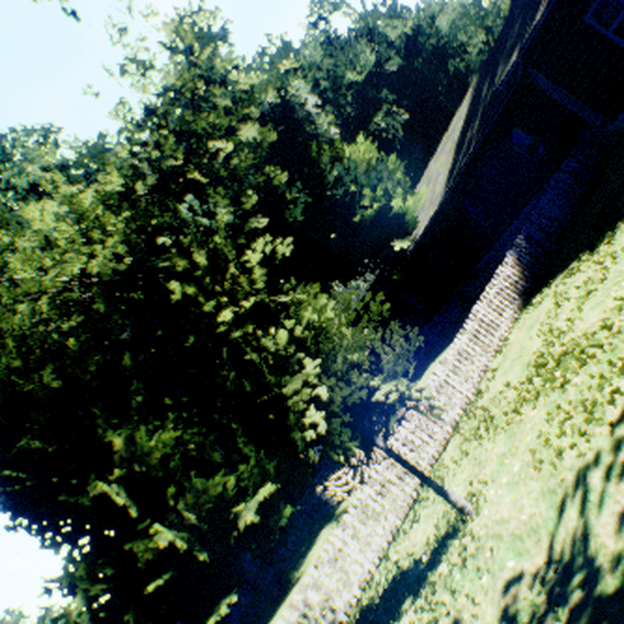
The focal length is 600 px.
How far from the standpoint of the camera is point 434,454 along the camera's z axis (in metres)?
15.0

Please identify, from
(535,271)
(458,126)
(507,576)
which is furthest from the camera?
(458,126)

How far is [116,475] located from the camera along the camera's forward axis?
2557 cm

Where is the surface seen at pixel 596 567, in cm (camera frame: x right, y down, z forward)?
(299, 265, 600)

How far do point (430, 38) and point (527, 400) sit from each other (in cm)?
3672

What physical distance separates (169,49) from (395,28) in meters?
19.6

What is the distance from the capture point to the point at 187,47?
32.8m

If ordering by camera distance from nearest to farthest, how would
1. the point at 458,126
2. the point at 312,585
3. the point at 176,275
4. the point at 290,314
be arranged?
the point at 290,314
the point at 176,275
the point at 312,585
the point at 458,126

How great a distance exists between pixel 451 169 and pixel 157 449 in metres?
17.8

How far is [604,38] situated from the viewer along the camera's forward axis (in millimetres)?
14892

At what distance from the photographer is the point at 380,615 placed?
11.4m

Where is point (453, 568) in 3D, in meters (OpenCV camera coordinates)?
(2.22, 3.95, 9.21)

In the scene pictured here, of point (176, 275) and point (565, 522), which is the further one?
point (176, 275)

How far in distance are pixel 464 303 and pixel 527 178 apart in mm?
10944

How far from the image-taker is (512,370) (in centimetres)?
1372

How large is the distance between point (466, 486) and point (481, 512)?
1735 millimetres

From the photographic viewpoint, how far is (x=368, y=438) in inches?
405

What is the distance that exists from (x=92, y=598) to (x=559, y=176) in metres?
23.8

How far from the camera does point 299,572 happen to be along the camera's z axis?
26650 millimetres

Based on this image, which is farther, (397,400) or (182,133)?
(182,133)

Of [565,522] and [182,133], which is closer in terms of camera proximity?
[565,522]

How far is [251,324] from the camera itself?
1006cm

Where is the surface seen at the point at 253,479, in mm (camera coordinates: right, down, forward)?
(-2337, 7196, 27018)
